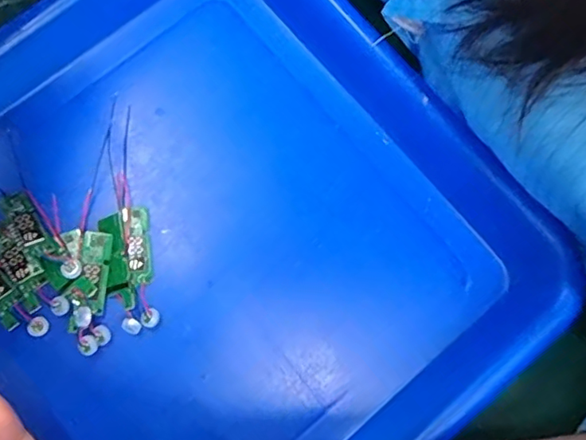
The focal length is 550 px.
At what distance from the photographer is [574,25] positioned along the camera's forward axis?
0.165 metres

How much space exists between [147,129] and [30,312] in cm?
9.5

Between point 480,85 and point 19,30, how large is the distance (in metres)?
0.193

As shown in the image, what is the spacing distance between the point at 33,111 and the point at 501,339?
0.230 meters

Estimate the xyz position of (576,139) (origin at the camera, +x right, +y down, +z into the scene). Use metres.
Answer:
(0.091, -0.026, 0.185)

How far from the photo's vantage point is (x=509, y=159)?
21.5 centimetres

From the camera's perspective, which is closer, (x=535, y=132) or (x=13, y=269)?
(x=535, y=132)

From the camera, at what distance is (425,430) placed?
21.8 cm

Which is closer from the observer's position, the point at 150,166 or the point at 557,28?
the point at 557,28

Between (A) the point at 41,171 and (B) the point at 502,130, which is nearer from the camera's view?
(B) the point at 502,130

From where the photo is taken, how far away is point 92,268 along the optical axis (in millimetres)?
224

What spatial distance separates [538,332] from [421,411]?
56mm

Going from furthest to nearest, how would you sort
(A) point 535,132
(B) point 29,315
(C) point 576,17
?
1. (B) point 29,315
2. (A) point 535,132
3. (C) point 576,17

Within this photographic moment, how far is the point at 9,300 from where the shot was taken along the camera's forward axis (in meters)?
0.222

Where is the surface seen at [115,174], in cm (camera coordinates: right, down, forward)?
(-8.2, -2.1, 24.3)

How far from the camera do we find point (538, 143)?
19.6cm

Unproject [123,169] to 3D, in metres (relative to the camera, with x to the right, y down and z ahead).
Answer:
(-0.078, -0.023, 0.245)

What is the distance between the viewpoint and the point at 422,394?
23.4 centimetres

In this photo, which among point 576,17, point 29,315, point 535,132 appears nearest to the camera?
point 576,17

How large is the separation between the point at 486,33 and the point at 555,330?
0.119m

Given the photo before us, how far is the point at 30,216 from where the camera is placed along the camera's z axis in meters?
0.226

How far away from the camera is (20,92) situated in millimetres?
243

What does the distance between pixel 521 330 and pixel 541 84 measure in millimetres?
102
